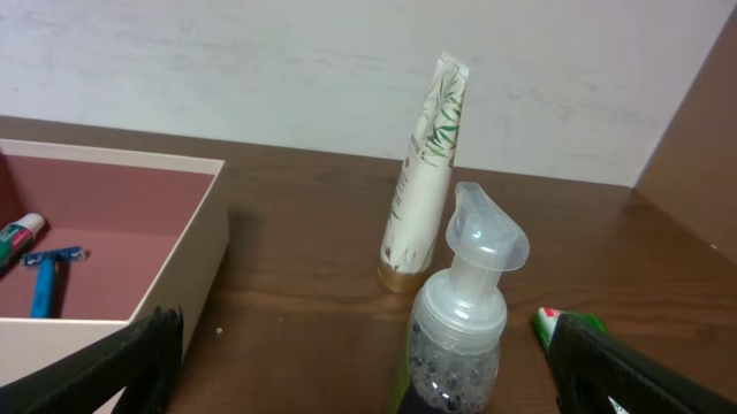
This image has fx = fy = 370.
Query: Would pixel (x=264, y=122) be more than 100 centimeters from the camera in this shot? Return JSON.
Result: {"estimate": false}
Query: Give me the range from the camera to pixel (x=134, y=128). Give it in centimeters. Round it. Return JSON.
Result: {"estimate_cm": 58}
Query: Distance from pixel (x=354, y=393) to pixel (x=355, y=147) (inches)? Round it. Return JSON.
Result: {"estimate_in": 17}
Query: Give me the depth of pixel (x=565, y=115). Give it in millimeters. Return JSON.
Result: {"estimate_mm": 601}
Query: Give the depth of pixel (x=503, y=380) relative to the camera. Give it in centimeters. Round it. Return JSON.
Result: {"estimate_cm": 29}
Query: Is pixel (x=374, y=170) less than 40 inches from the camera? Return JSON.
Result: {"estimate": true}
